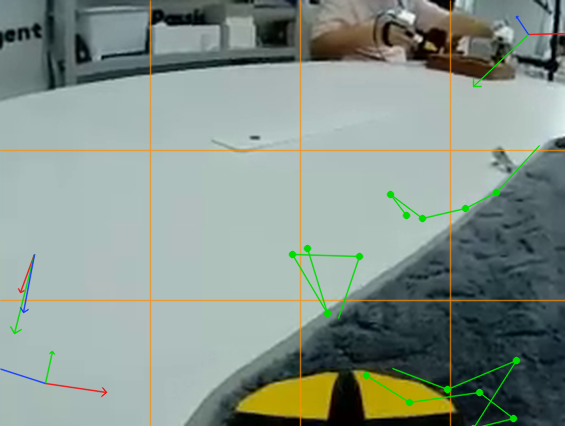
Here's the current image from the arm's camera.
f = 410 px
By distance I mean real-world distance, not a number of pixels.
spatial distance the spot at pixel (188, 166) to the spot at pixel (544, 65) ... 219.5 centimeters
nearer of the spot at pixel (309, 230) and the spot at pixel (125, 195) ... the spot at pixel (309, 230)
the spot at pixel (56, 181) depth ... 28.5 centimeters
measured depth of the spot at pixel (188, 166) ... 31.6 centimeters
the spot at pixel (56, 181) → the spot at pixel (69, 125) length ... 19.9 centimeters
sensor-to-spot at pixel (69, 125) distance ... 44.5 centimeters
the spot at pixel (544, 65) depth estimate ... 174.9 centimeters
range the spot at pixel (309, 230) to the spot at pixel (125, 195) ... 13.2 centimeters
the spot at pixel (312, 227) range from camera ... 22.9 centimeters
